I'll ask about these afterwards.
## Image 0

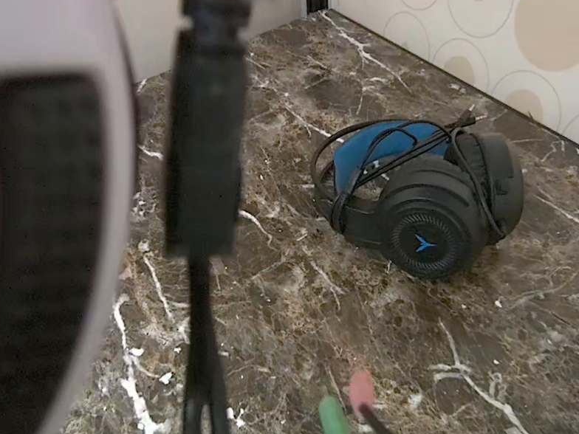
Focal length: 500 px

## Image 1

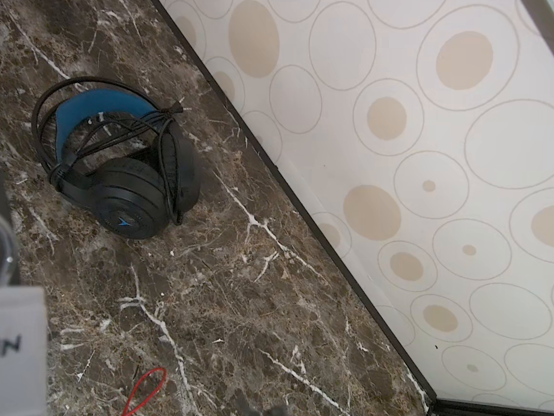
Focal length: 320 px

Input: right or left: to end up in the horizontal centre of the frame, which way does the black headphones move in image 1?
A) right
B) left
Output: A
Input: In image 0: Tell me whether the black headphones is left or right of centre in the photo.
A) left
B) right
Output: B
